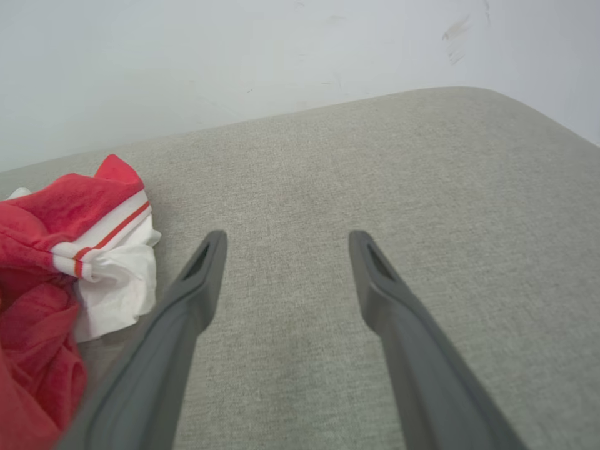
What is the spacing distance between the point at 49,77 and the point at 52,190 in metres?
0.47

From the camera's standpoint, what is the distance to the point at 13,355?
125 mm

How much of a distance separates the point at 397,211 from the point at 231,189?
138 millimetres

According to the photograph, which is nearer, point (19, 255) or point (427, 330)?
point (427, 330)

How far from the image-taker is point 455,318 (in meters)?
0.17

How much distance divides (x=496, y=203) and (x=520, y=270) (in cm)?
6.0

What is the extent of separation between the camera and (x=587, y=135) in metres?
0.69

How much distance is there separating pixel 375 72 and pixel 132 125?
457 millimetres

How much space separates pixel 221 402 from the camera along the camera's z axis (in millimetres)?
148

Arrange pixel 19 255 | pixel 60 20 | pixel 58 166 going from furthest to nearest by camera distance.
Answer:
pixel 60 20 → pixel 58 166 → pixel 19 255

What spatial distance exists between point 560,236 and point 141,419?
24.8 cm

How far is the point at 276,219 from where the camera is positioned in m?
0.23

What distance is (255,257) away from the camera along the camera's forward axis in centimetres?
20.6

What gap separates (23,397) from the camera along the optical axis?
0.365 feet

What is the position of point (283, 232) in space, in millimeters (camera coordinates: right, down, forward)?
(-12, 5, 221)

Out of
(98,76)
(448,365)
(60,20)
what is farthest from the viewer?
(98,76)

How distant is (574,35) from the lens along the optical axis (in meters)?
0.54

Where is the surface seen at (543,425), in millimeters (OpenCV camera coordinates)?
(106, 88, 133)

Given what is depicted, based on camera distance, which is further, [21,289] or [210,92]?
[210,92]

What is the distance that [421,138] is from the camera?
0.30 metres

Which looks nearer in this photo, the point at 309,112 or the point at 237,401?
the point at 237,401

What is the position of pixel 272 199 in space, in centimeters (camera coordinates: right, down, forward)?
(-2.3, -2.1, 24.9)

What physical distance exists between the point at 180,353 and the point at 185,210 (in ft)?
0.66
